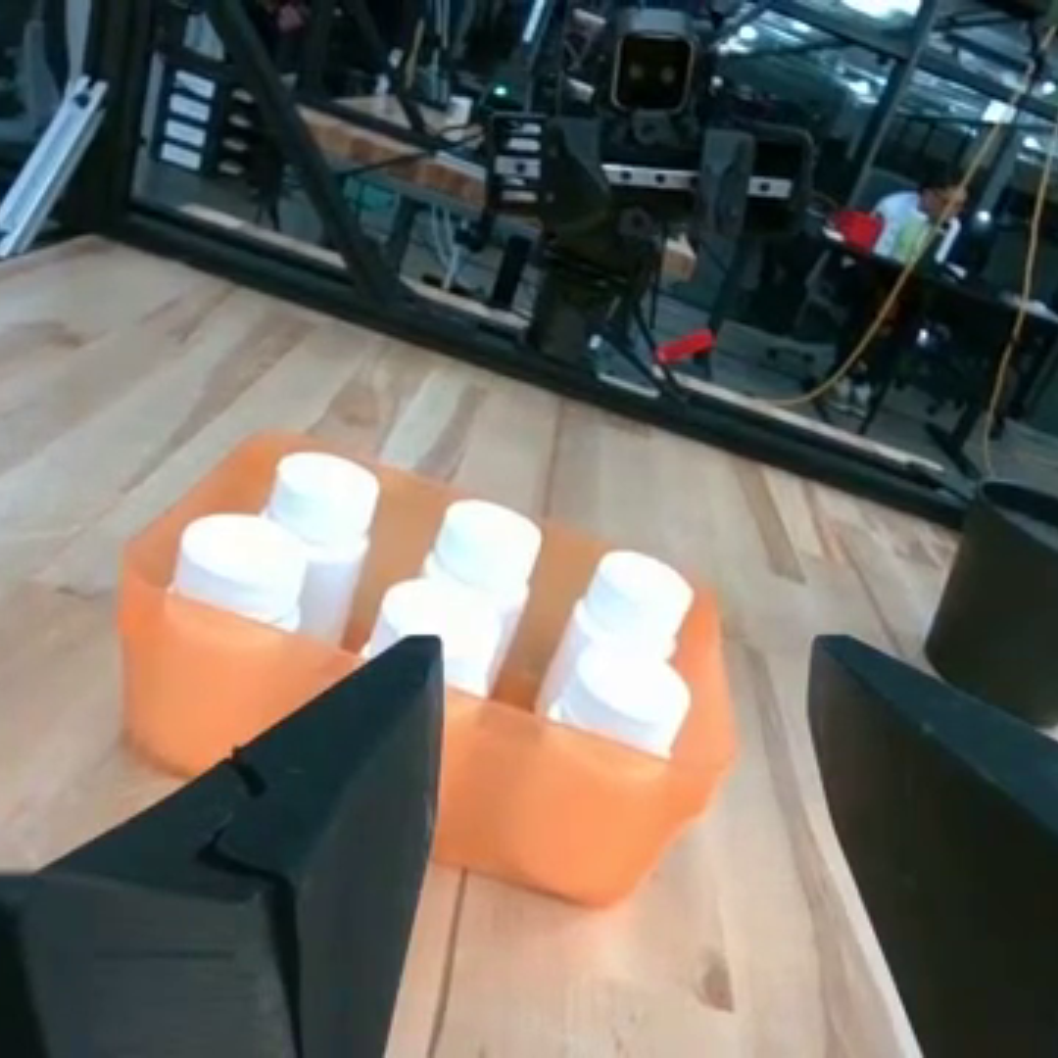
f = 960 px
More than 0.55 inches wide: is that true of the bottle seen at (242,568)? Yes
